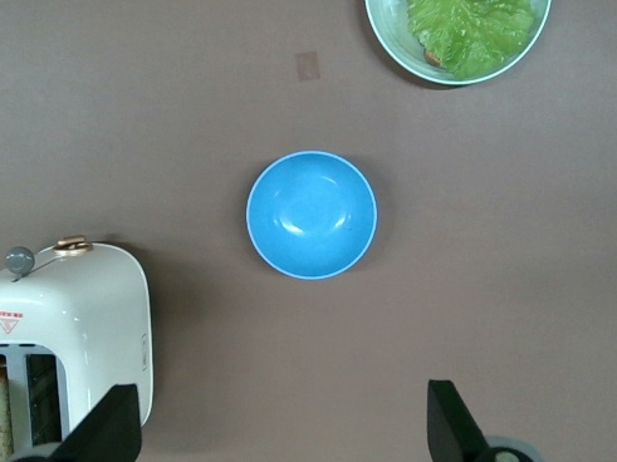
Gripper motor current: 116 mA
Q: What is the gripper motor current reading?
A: 116 mA
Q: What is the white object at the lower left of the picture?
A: It is a toaster.
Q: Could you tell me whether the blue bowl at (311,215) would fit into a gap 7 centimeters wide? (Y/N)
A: N.
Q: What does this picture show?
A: Seen from above, a brown-grey surface holds a blue bowl, a white toaster and a pale green dish with lettuce in it, with dark gripper fingers at the bottom edge.
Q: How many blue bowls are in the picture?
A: There is one blue bowl.
